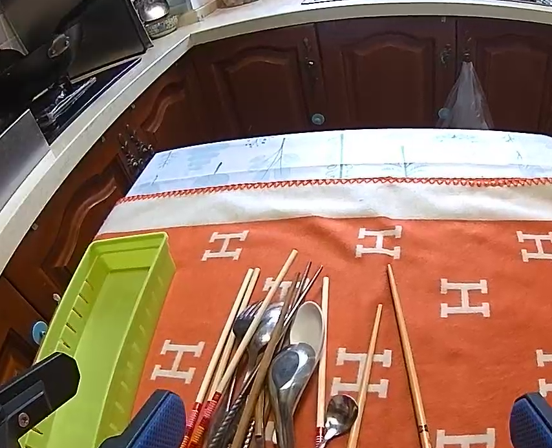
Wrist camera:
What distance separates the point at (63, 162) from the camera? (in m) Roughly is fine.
It's roughly 0.59 m from the lens.
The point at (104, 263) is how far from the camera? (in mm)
Maybe 468 mm.
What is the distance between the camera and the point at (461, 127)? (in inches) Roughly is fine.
That's 40 in.
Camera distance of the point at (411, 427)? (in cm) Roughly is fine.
I'd say 26 cm.
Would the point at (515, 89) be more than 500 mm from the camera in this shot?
Yes.
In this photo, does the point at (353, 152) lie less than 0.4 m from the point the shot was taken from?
No.
